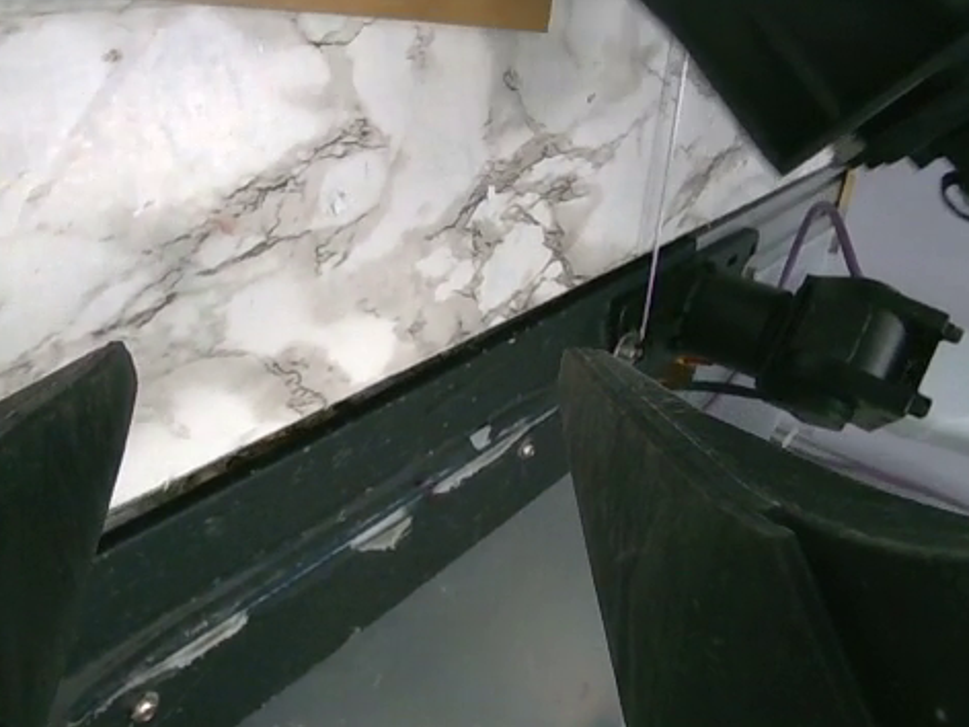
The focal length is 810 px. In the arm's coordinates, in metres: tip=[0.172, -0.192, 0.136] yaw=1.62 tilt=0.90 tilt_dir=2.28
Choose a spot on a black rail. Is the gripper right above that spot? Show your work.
Black rail: pixel (401, 465)
Spot straight below the gripper: (60, 225)
Error right in the image ≈ 0.145 m
Error up in the image ≈ -0.156 m
Image right, in the arm's axes = (cos(yaw), sin(yaw)) = (cos(1.62), sin(1.62)) = (-0.049, 0.999)
Image up, in the arm's axes = (-sin(yaw), cos(yaw)) = (-0.999, -0.049)
Move = error right × image right + error up × image up = 0.145 × (-0.049, 0.999) + (-0.156) × (-0.999, -0.049) = (0.149, 0.152) m
New position = tip + move = (0.172, -0.192) + (0.149, 0.152) = (0.321, -0.040) m
Distance to move = √(0.149² + 0.152²) = 0.213 m
Lined up (within 0.02 m)? 0.213 ≥ 0.02, so no
